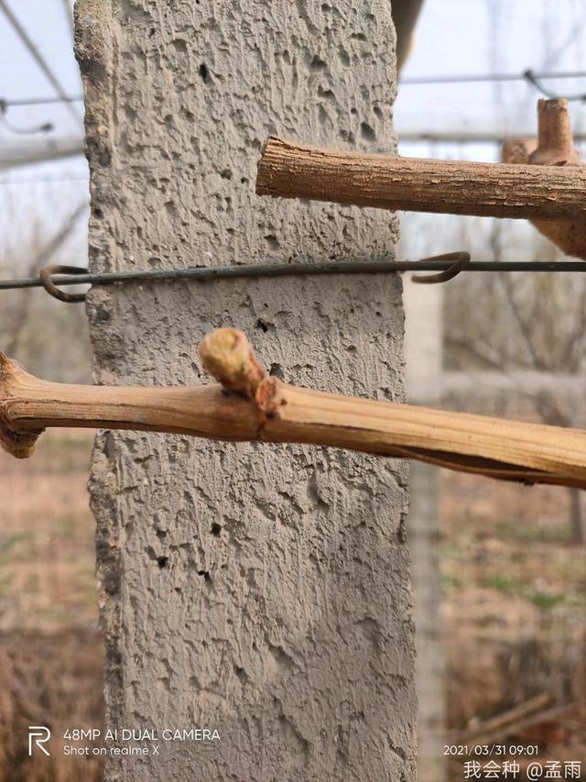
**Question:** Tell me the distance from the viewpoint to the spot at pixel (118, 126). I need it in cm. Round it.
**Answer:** Roughly 34 cm.

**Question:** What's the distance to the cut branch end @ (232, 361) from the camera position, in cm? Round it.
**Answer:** The depth is 23 cm.

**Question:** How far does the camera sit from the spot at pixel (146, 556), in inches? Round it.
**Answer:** Its depth is about 13 in.

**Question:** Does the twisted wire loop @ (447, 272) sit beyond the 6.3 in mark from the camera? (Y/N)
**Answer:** Y.

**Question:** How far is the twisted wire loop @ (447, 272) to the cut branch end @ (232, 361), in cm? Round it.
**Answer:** approx 13 cm

